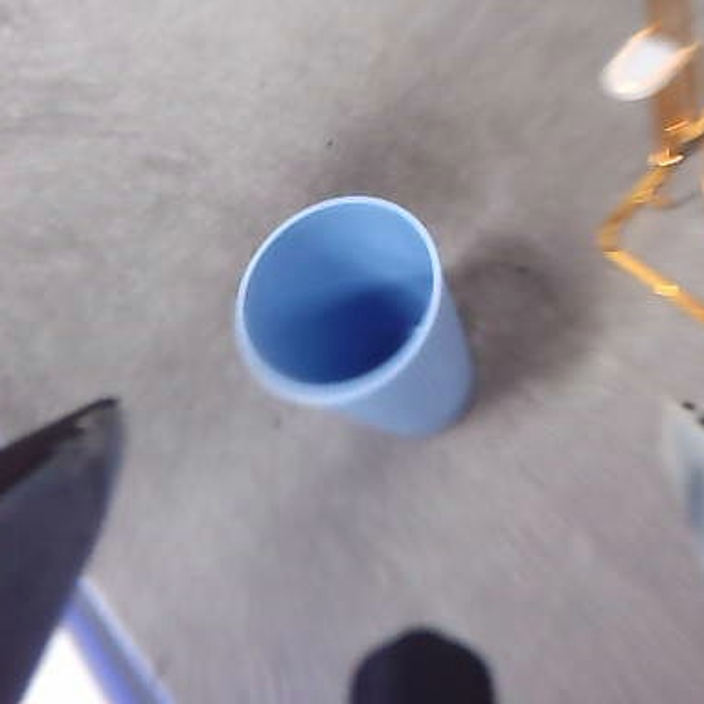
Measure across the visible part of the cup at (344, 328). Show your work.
Physical size ≈ 7.9 cm
Opposite edges: (244, 362), (450, 293)
Apparent size = √((450 − 244)² + (362 − 293)²) = 217 px
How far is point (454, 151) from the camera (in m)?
0.436
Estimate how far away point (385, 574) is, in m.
0.356
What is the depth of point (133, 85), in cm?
53.0
